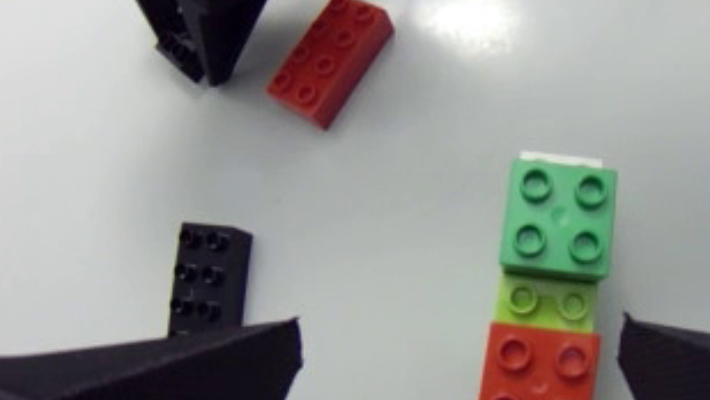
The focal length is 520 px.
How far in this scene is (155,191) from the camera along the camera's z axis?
279mm

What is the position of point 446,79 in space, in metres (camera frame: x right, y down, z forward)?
(0.043, -0.057, 0.241)

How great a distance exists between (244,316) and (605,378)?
0.17 metres

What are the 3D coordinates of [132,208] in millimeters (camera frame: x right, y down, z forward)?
(-129, 5, 282)

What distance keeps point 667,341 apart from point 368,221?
0.539ft

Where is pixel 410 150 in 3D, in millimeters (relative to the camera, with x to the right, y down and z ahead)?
(25, -23, 238)

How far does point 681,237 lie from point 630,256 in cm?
2.5

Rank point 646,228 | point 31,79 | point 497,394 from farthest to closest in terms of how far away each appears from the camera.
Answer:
point 31,79, point 646,228, point 497,394

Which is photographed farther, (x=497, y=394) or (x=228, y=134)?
(x=228, y=134)

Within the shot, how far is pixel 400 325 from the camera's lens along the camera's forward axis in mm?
221

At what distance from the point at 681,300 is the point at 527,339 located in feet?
0.34

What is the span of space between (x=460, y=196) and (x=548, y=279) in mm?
84

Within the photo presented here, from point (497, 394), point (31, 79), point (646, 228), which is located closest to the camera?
point (497, 394)

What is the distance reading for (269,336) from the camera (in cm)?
9.8

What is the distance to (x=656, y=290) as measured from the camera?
0.623ft

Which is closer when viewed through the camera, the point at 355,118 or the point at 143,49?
the point at 355,118

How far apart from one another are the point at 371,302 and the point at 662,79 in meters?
0.17

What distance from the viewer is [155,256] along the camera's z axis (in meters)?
0.27

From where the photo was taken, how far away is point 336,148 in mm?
250

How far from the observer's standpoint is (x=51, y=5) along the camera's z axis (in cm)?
36.9

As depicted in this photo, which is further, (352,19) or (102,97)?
(102,97)

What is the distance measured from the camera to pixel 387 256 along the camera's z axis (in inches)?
9.05

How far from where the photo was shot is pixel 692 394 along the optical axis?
6.9 centimetres
